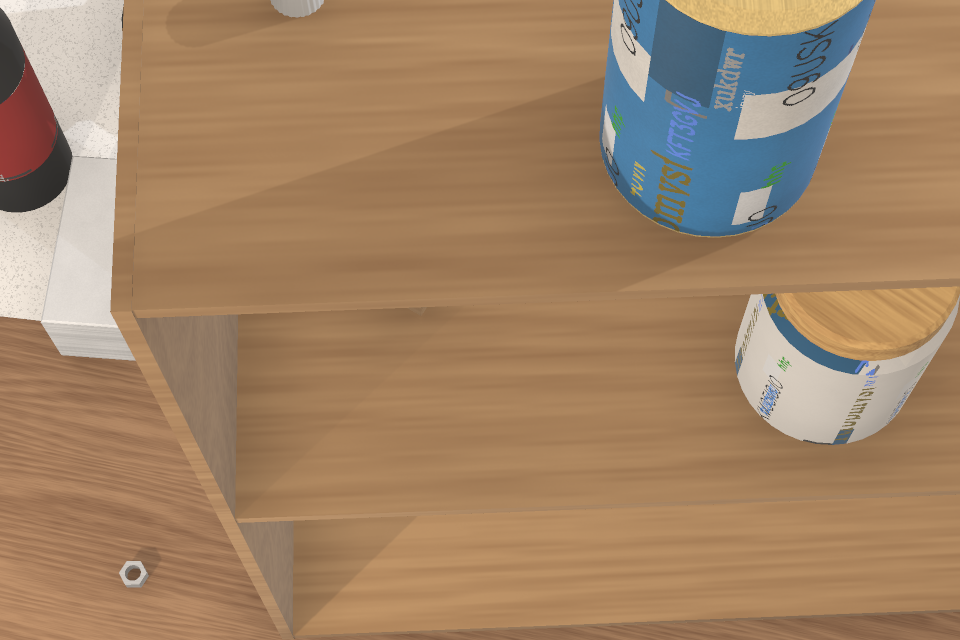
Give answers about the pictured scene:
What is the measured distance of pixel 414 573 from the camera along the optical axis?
0.947 meters

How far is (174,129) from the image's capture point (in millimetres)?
547

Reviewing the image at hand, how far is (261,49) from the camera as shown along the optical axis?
0.558 m

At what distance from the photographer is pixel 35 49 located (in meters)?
1.078

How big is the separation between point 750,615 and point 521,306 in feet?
0.874

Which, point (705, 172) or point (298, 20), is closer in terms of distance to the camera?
point (705, 172)

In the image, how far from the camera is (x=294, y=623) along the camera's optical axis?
3.077ft

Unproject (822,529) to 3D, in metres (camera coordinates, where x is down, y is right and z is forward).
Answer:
(0.112, 0.183, 0.954)

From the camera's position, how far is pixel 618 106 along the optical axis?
1.623ft

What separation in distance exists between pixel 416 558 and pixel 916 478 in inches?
12.21

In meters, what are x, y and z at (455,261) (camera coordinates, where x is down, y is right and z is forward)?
(-0.017, -0.007, 0.530)

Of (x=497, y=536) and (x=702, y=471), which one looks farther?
(x=497, y=536)

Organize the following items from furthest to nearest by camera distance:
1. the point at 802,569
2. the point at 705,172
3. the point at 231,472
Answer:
the point at 802,569, the point at 231,472, the point at 705,172

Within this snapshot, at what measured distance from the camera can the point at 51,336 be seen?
97.5 cm

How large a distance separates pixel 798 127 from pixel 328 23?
6.46 inches

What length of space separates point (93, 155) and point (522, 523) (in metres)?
0.337

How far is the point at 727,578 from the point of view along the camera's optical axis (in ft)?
3.099
